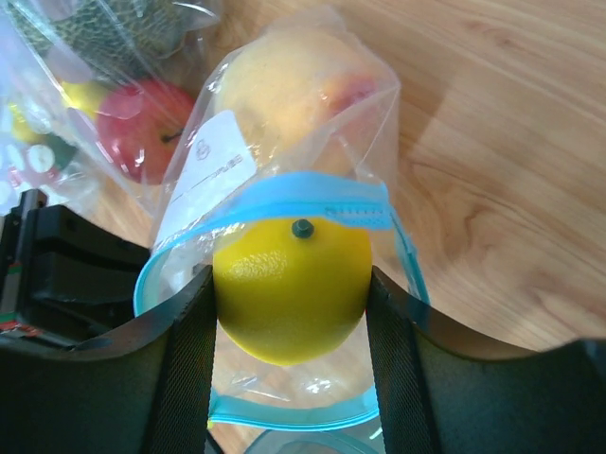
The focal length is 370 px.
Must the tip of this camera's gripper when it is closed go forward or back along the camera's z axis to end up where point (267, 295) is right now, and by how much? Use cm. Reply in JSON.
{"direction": "back", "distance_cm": 3.4}

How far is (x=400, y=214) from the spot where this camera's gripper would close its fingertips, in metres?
0.085

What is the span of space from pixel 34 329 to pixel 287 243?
134mm

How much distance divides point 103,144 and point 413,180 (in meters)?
0.200

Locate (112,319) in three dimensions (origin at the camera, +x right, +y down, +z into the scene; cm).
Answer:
(-11.0, 5.5, 21.4)

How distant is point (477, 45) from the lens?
0.164m

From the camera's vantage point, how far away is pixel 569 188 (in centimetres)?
15.3

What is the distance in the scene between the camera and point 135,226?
0.424 m

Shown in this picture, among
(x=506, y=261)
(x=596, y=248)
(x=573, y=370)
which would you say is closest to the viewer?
(x=573, y=370)

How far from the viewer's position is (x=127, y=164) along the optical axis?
0.835ft

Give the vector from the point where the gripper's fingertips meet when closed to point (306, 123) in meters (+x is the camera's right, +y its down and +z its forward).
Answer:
(0.004, -0.063, 0.003)

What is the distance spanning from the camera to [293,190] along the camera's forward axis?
106 mm

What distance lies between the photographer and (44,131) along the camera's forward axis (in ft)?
1.220

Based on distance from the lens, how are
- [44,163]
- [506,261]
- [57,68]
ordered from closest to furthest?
[506,261]
[57,68]
[44,163]

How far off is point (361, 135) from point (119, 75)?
0.168 m

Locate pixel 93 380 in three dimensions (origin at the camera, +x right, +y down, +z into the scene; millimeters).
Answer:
(-29, 22, 51)

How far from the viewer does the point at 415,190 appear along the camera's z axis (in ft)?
0.648

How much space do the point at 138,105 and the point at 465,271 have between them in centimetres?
22.0

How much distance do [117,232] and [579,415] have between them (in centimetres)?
49.3

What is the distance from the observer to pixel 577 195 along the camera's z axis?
0.498ft

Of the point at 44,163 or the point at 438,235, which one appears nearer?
the point at 438,235

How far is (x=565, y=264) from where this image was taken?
15.9 cm

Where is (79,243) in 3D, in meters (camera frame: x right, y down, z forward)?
(-0.113, 0.009, 0.187)

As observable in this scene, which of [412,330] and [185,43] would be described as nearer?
[412,330]

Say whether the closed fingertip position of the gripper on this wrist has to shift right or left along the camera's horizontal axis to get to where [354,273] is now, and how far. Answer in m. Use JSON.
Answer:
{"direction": "right", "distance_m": 0.019}

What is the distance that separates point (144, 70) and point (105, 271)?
131mm
